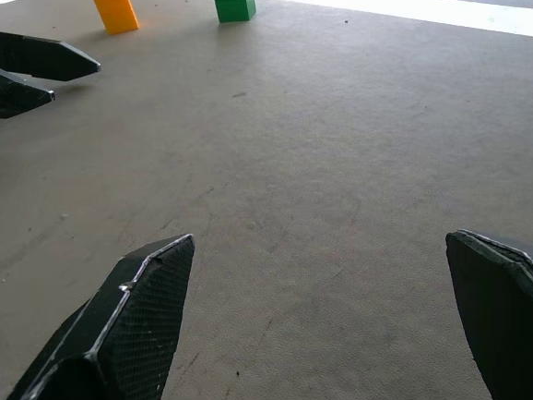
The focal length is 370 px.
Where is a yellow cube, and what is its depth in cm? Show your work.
Pixel: (114, 6)
Edge pixels: (98, 11), (130, 0)
Span in the image = sqrt((130 - 98)**2 + (11 - 0)**2) = 34 px
Actual span ~ 3.4 cm
Depth = focal length * actual span / span in the image = 370 * 3.4 / 34 = 37.0 cm
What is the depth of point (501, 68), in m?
0.227
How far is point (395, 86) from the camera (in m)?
0.227
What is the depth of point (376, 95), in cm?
22.3
